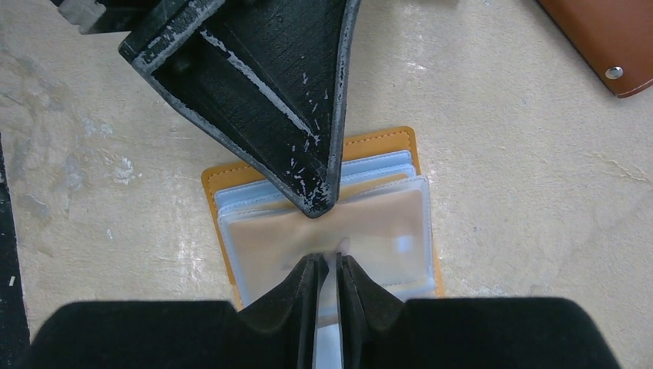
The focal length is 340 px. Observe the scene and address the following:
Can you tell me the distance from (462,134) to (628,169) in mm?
97

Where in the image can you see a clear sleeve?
[361, 223]

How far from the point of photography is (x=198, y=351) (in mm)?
31

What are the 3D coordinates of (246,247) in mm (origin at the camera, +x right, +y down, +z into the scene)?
(-40, 28, 157)

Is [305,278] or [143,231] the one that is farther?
[143,231]

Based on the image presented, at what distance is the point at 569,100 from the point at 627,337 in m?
0.137

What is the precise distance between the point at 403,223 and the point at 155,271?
0.123 m

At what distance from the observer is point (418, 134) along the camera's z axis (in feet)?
0.557

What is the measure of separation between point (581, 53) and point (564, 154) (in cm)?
5.2

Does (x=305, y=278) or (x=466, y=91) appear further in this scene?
(x=466, y=91)

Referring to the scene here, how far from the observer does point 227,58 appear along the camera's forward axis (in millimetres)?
103

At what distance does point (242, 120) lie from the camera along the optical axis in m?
0.112

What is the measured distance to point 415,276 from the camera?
16.4 centimetres

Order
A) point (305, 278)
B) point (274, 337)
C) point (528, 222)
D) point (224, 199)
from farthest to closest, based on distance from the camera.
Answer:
point (528, 222) > point (224, 199) > point (305, 278) > point (274, 337)

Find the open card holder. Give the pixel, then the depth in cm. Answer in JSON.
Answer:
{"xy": [212, 181], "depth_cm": 16.0}

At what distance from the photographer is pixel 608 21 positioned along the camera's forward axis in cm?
15.8

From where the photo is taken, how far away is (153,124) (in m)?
0.159

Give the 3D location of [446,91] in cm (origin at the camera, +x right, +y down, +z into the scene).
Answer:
(5.8, -5.0, 17.0)

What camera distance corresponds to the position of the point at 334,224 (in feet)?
0.514
